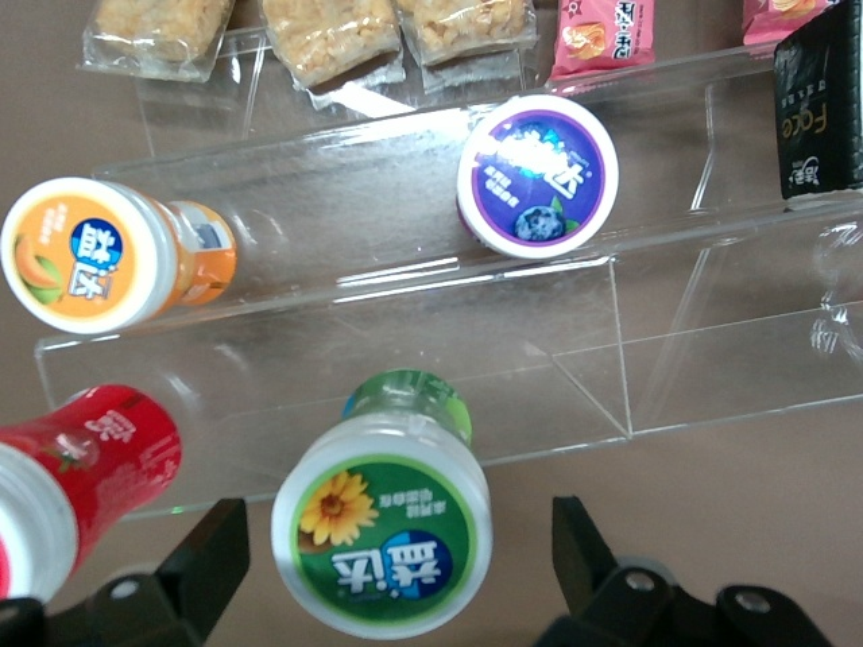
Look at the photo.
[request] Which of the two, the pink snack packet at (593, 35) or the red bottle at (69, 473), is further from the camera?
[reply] the pink snack packet
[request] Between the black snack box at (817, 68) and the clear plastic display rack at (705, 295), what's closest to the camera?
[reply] the black snack box
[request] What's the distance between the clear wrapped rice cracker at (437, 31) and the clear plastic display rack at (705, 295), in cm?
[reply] 23.8cm
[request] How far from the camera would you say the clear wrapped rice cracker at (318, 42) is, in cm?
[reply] 28.3cm
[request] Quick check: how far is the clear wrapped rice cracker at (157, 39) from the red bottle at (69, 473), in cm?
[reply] 23.9cm
